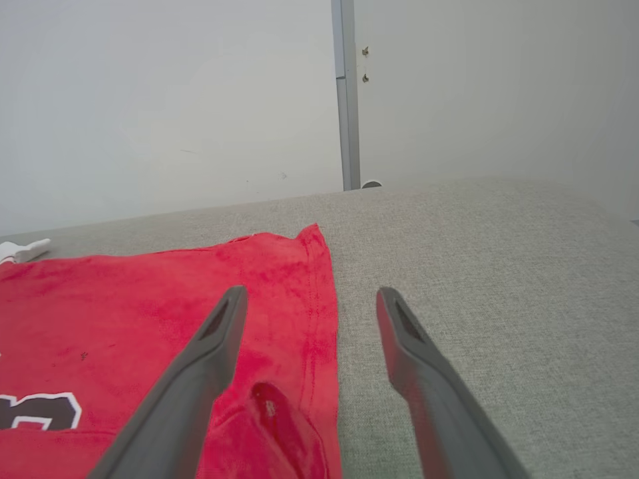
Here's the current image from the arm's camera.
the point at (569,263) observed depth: 9.6 inches.
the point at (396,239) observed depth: 11.1 inches.
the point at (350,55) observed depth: 20.7 inches.
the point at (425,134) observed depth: 25.3 inches.
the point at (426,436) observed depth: 2.7 inches.
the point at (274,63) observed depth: 18.7 inches.
